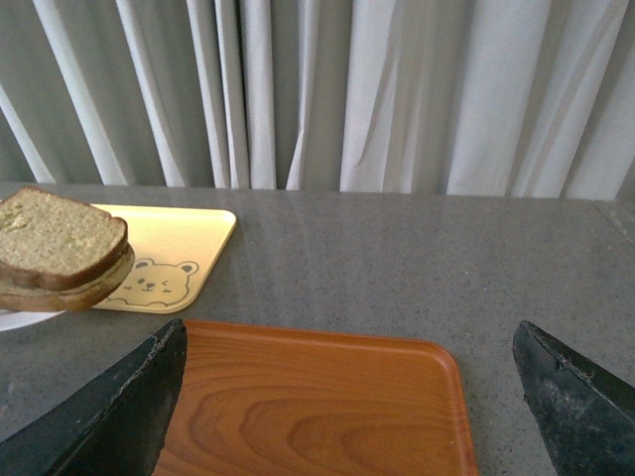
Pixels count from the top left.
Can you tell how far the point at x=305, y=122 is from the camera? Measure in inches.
Approx. 24.7 in
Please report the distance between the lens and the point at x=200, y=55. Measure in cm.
Approx. 58.2 cm
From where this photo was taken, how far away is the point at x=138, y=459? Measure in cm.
Approx. 7.8 cm
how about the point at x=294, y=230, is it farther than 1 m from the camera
No
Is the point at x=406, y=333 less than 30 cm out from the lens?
No
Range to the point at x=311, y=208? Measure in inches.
Approx. 25.5 in
